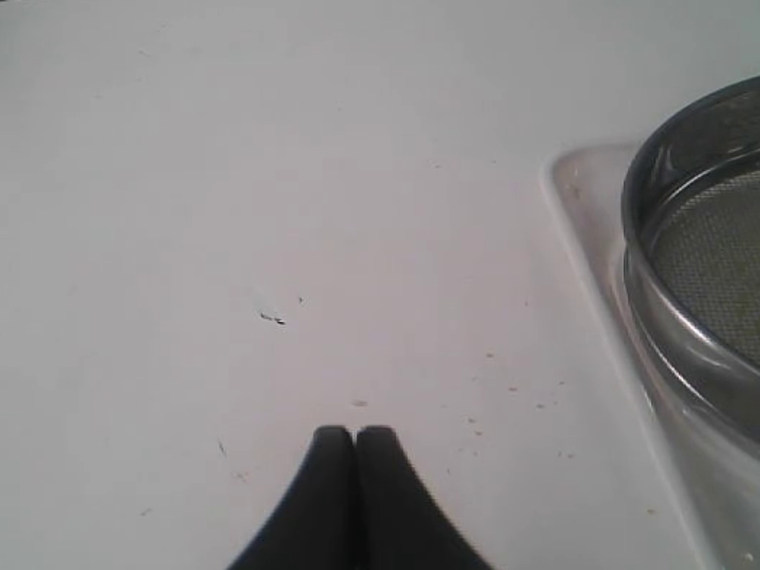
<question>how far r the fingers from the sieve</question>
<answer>approx. 11.3 in</answer>
